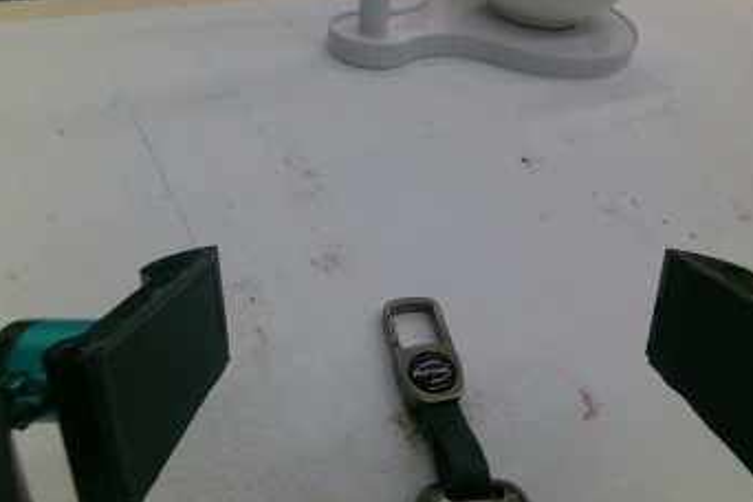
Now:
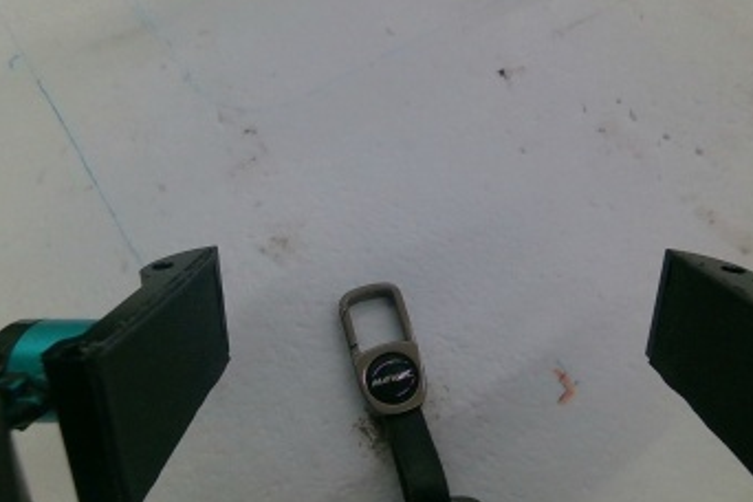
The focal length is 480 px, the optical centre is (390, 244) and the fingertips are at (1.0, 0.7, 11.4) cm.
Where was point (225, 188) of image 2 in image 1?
[285, 212]
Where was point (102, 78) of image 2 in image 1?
[188, 122]
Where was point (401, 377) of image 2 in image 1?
[441, 371]
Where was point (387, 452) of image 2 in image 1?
[422, 444]
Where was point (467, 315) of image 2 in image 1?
[498, 335]
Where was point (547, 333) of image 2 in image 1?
[570, 359]
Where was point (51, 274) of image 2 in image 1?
[121, 257]
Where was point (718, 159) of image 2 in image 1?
[710, 243]
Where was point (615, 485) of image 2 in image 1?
[643, 501]
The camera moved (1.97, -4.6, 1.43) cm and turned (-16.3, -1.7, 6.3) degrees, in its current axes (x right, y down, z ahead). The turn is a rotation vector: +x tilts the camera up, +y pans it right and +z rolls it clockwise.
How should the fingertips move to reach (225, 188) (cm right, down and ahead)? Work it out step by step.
In image 1: (285, 212)
Lens distortion: small
Without the rotation = (285, 212) rotated by (16.3, 1.7, -6.3) degrees = (283, 81)
Parallax in y = 81 - 188 = -107 px
Pixels from centre = 81 - 244 = -163 px
Depth = (focal length * move down - pixels from centre * move ahead) / parallax = (480 * (-4.6) - (-163) * 1.43) / (-107) = (-2208 - (-233.09)) / (-107) = -1974.91 / (-107) = 18.5 cm
Right of the camera = (x - centre x) * depth / focal length = (225 - 390) * 18.5 / 480 = -6.4 cm
Down from the camera = (y - centre y) * depth / focal length = (188 - 244) * 18.5 / 480 = -2.2 cm
Offset = (right, down, depth) - fingertips = (-6.4, -2.2, 18.5) - (1.0, 0.7, 11.4) = (-7.4, -2.9, 7.1) cm
If I closed now, would that point be between the fingertips? no
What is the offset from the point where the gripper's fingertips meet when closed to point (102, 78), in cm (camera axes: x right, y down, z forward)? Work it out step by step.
In image 1: (188, 122)
Lens distortion: small
Without the rotation = (188, 122) rotated by (16.3, 1.7, -6.3) degrees = (161, -10)
Parallax in y = -10 - 78 = -88 px
Pixels from centre = -10 - 244 = -254 px
Depth = (focal length * move down - pixels from centre * move ahead) / parallax = (480 * (-4.6) - (-254) * 1.43) / (-88) = (-2208 - (-363.22)) / (-88) = -1844.78 / (-88) = 21.0 cm
Right of the camera ≈ -12.7 cm
Down from the camera ≈ -7.4 cm
Offset = (right, down, depth) - fingertips = (-12.7, -7.4, 21.0) - (1.0, 0.7, 11.4) = (-13.7, -8.1, 9.6) cm
If I closed now, would that point be between the fingertips? no
